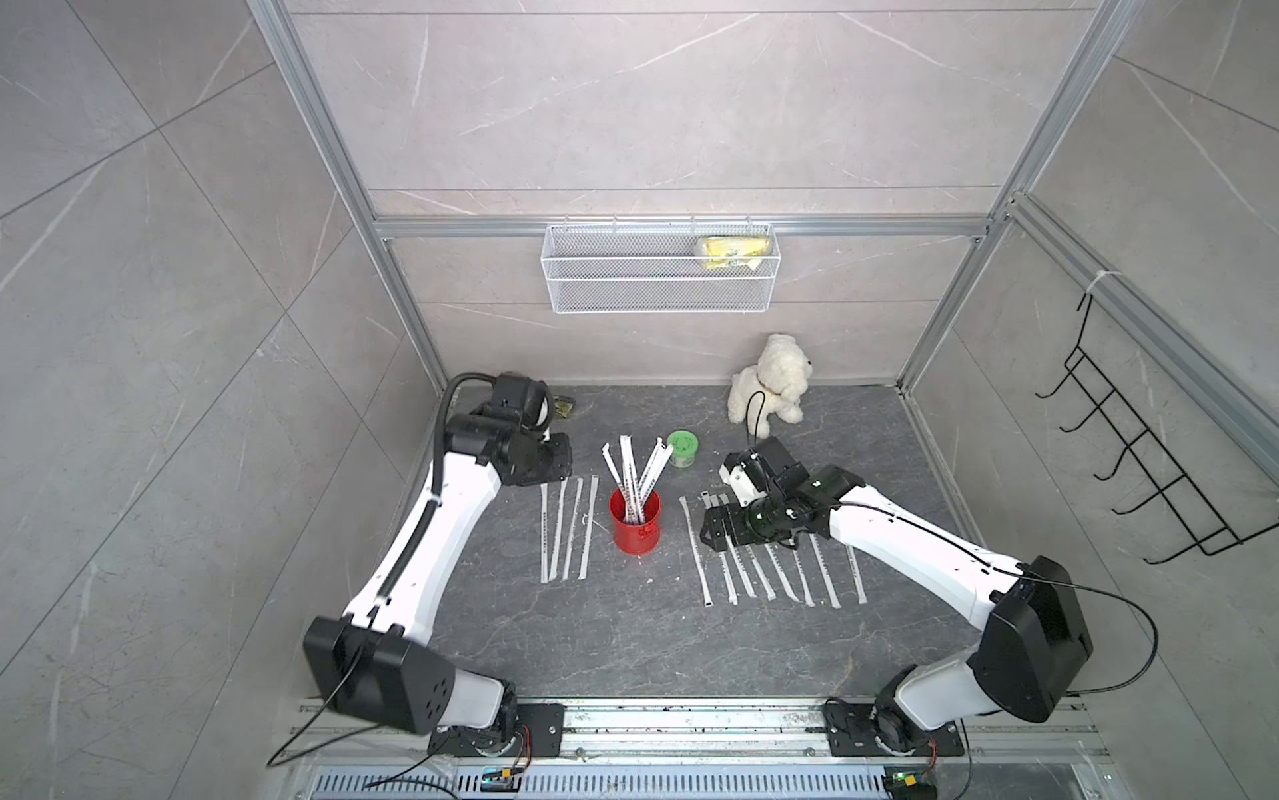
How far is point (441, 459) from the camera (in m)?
0.508
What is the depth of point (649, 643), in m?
0.838
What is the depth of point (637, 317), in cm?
110.9
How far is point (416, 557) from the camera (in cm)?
44.6
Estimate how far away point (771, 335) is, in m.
1.071
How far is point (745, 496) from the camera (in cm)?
75.7
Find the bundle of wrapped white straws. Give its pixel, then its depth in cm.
(634, 487), 89.6 cm
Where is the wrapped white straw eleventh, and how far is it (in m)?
(564, 482), 1.039 m
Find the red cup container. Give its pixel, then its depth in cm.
(637, 539), 88.7 cm
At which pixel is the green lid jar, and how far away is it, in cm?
(685, 445), 105.0 cm
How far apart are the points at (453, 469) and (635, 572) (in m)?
0.508
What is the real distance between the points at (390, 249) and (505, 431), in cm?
68.4
